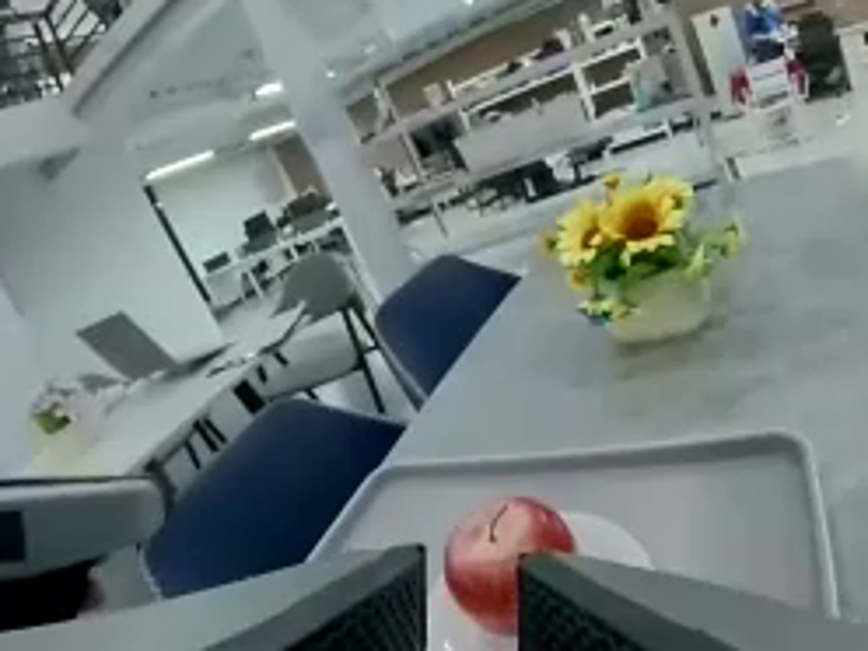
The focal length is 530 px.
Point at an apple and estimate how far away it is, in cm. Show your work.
Position in the image: (484, 544)
Opposite edges: (466, 606), (541, 500)
Size in pixels = √((541 − 466)² + (606 − 500)²) = 130 px
Physical size ≈ 7.2 cm
Distance = focal length × physical size ÷ size in pixels = 530 × 7.2 ÷ 130 = 29.4 cm
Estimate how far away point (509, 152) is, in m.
2.823
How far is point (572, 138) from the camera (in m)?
2.699
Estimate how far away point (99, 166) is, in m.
5.191
